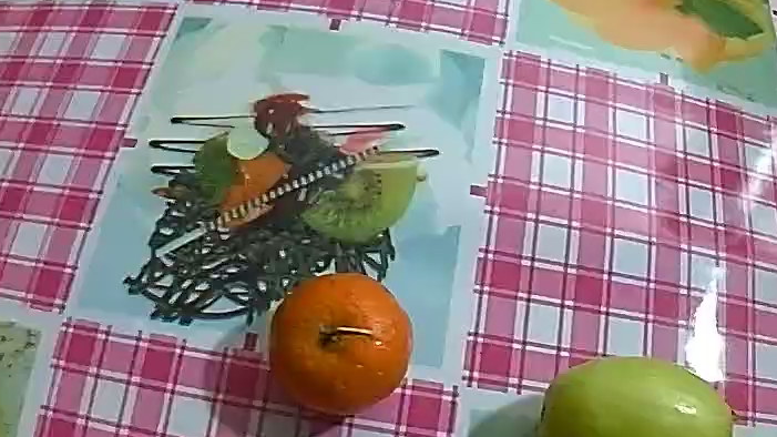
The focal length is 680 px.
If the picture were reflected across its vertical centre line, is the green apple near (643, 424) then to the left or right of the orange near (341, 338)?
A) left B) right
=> A) left
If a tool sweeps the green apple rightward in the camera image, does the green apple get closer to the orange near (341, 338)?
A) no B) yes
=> A) no
